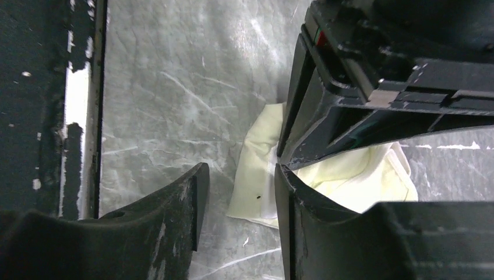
how far in front of the tool tip is the cloth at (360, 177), along the approach
Give it in metres. Tell me briefly. Still 0.024 m.
What lateral offset separates the cloth from the gripper's fingertips, in metres? Tell me briefly. About 0.092 m right, I think.
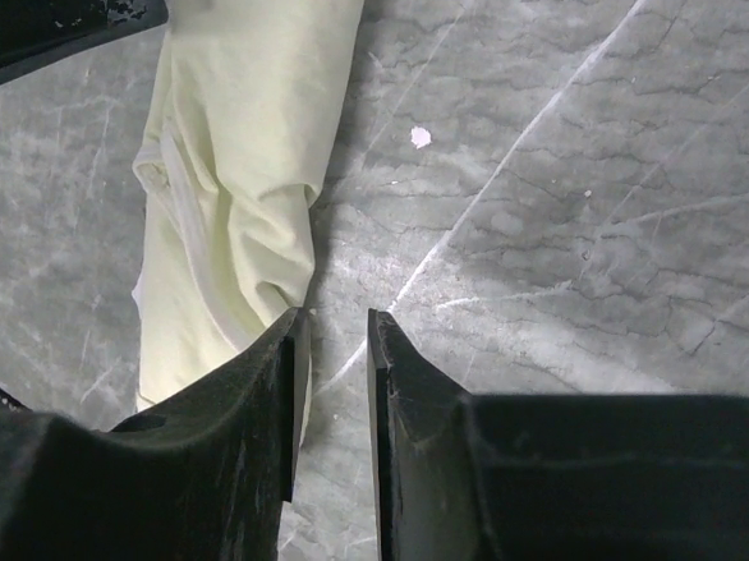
how far in front of the tool tip is the cloth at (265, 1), along the approach
Give it in metres. Tell me briefly. Still 0.087 m.
What lateral offset separates the cloth from the gripper's fingertips, in metres? Tell me briefly. About 0.024 m left, I think.
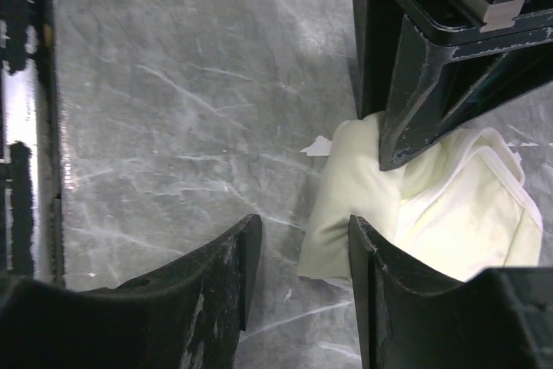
how far in front of the tool tip is the cloth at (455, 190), along the approach
Give it in metres. Tell me briefly. Still 0.035 m.
What lateral offset separates the cloth from the gripper's fingertips, in metres? Tell me briefly. About 0.082 m right, I think.
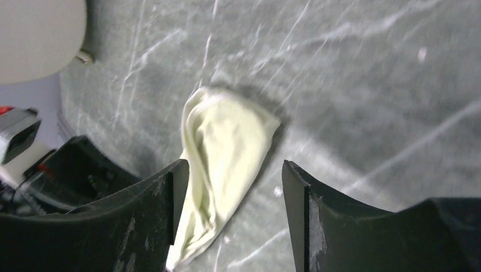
how far in front of the tool tip is the cloth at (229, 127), along the approach
Give it in metres. Tell me briefly. Still 0.057 m.
What lateral offset separates the cloth from the gripper's fingertips, in metres? Tell me briefly. About 0.008 m left, I think.
